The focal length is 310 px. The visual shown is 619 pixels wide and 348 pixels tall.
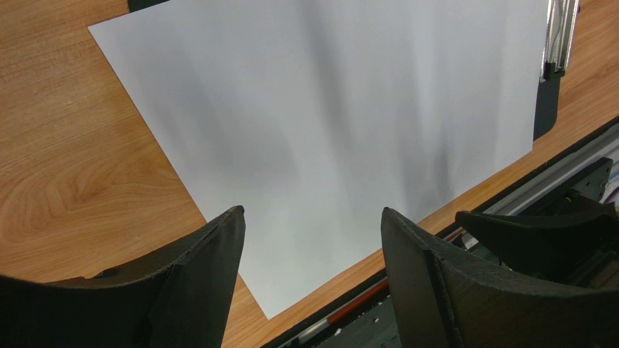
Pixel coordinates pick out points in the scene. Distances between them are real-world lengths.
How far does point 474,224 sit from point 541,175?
15.7 centimetres

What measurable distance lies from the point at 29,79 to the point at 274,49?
106mm

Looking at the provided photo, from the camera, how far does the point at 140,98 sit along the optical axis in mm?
146

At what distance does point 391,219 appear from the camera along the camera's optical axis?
0.129 metres

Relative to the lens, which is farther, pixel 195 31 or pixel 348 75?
pixel 348 75

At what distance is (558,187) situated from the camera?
0.365 meters

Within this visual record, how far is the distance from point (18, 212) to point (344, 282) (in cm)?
21.6

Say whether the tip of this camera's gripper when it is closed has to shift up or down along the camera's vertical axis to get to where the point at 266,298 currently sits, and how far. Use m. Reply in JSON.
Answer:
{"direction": "down", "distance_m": 0.071}

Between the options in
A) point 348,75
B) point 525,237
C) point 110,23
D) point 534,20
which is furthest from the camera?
point 534,20

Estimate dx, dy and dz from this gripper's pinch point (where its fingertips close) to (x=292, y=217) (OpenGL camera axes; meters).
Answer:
(-0.014, -0.008, -0.064)

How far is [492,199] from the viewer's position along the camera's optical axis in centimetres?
32.1

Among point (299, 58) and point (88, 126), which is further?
point (299, 58)

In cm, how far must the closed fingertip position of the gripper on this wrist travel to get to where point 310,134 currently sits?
6.4

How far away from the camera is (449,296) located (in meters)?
0.077

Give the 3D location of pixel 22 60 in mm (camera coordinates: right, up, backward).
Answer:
(-115, 46, -123)

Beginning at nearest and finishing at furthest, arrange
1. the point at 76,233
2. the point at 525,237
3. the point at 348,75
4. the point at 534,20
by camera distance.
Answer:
the point at 76,233, the point at 348,75, the point at 525,237, the point at 534,20

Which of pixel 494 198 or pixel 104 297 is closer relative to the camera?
pixel 104 297

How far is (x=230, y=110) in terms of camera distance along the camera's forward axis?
0.167 metres

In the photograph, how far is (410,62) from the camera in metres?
0.208

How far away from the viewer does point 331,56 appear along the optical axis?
0.181 meters

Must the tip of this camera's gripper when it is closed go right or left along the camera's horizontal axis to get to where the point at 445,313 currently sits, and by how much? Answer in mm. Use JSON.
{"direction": "right", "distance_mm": 34}

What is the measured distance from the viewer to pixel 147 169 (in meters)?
0.160

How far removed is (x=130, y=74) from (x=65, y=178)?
0.058m

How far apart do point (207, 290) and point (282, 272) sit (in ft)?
0.453

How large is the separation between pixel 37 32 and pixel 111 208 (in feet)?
0.268

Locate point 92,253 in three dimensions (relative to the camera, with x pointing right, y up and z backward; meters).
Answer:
(-0.116, -0.040, -0.163)

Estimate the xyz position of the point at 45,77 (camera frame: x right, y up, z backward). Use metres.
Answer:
(-0.111, 0.041, -0.128)
